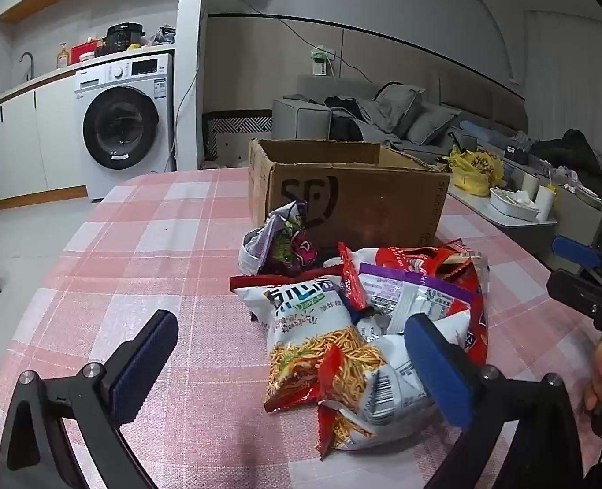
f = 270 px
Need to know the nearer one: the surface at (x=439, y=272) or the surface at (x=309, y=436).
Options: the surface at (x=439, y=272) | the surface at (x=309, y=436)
the surface at (x=309, y=436)
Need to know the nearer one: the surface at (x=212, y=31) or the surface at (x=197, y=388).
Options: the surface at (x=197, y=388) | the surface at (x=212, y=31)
the surface at (x=197, y=388)
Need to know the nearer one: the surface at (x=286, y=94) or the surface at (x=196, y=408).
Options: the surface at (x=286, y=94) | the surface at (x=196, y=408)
the surface at (x=196, y=408)
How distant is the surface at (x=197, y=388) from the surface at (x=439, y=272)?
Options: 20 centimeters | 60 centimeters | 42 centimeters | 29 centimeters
20 centimeters
